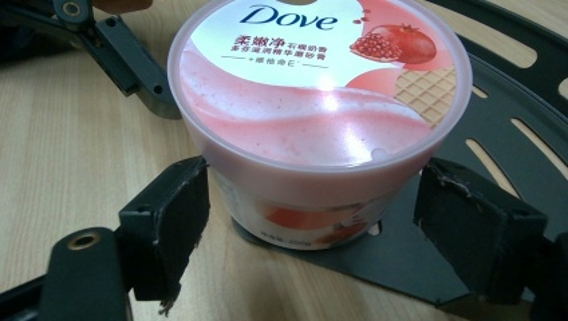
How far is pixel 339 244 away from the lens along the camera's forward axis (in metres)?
0.128

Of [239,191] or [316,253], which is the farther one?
[316,253]

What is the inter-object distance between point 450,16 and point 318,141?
0.892ft

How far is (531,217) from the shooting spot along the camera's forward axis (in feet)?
0.201

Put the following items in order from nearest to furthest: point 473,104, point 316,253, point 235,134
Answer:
point 235,134
point 316,253
point 473,104

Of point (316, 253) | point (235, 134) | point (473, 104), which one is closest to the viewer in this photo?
point (235, 134)

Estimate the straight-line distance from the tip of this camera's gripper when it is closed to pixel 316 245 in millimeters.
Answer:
31

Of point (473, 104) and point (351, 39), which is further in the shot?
point (473, 104)

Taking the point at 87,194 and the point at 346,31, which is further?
the point at 87,194

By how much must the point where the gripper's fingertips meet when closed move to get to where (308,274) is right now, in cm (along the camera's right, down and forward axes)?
(0.3, 4.6, 1.9)

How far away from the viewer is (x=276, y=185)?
69 millimetres

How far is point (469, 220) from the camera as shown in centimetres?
7.2

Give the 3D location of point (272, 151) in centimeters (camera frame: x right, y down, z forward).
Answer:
(-0.2, -0.2, 6.5)

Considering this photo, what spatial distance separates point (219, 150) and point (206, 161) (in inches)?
0.60

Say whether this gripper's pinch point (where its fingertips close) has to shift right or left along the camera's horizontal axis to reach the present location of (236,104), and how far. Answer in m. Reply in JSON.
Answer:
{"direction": "left", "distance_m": 0.021}

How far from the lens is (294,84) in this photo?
7.6cm

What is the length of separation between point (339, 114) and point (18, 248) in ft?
0.536

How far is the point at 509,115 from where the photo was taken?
188 millimetres

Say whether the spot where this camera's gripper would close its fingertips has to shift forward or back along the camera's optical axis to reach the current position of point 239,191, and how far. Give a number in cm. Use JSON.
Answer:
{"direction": "back", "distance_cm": 2.9}

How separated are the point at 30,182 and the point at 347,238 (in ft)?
0.558

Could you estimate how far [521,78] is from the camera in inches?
7.85

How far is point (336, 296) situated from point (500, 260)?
77mm

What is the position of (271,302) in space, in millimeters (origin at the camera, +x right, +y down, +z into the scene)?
(-5, 62, 125)

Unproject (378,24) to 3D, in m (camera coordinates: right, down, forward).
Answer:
(0.029, -0.042, 0.089)

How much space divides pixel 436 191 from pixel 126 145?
16.4 cm

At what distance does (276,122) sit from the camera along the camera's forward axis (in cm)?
7.0

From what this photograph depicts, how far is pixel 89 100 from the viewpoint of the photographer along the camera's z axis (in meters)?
0.193
